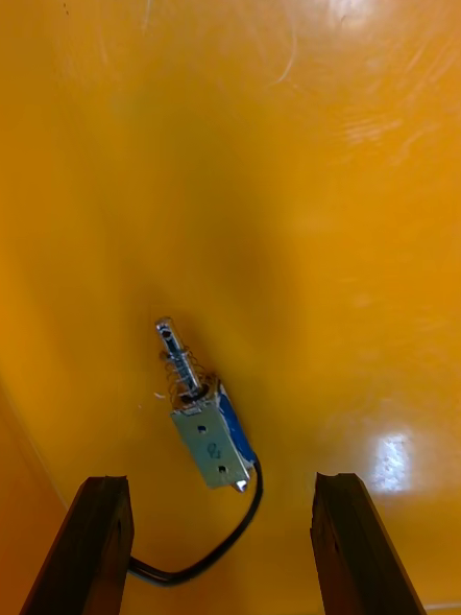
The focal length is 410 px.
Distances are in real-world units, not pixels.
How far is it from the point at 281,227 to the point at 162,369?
5.4 centimetres

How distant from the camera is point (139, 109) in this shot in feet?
0.30

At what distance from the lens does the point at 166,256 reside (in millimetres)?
107

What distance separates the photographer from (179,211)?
102 mm

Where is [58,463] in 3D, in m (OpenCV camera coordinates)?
(-0.058, 0.053, 0.139)

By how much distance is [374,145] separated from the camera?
0.312ft

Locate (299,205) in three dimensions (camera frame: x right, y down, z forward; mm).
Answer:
(17, -25, 101)

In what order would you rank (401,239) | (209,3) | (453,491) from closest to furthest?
1. (209,3)
2. (401,239)
3. (453,491)

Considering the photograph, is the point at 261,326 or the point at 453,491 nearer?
the point at 261,326

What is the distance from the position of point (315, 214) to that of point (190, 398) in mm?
59

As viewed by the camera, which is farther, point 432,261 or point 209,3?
point 432,261

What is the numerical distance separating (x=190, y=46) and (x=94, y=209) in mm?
44

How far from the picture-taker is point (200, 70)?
8.9 centimetres

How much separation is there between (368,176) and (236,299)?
45 mm

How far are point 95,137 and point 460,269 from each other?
9.8 cm

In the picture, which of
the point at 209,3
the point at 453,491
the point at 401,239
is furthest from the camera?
the point at 453,491

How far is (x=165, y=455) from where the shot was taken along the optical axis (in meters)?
0.14

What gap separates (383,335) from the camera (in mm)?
116

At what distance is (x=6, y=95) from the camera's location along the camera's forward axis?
0.300 feet

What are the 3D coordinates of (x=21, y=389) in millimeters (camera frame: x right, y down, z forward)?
(-65, 26, 126)

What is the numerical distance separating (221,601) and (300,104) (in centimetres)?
18.4

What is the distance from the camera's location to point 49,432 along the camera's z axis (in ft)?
0.44

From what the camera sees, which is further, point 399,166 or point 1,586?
point 1,586
